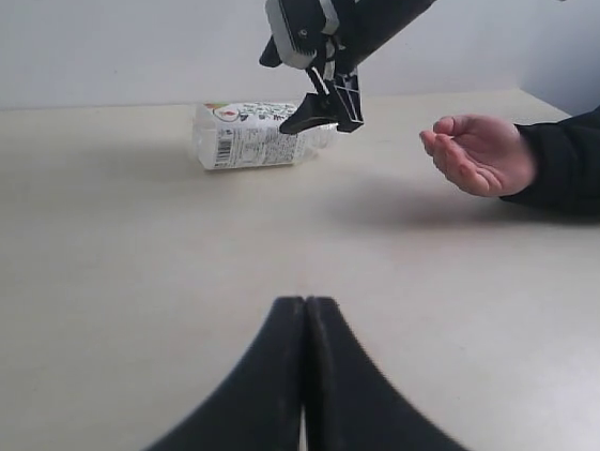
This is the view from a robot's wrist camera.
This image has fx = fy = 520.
The point at (491,98) is how far from the camera (millimeters)? A rough figure will do. Say it as you would aloud. -> nine hundred sixty-two millimetres
From the camera's point of view, is the point at (246,377) or the point at (118,180) farther away? -> the point at (118,180)
The point at (584,417) is how far from the camera (millimeters)? A rough figure will do. Say it as you would aloud. -> three hundred eighty-seven millimetres
How far is the point at (243,39) from me, looking through this camera (millimeters)? A rough figure will do. Say it as you would aloud. -> six hundred seventy-two millimetres
what depth is the point at (500,190) at
Measure in millimeters. A rough figure will do. Say it as you would aloud. -> five hundred twenty-two millimetres
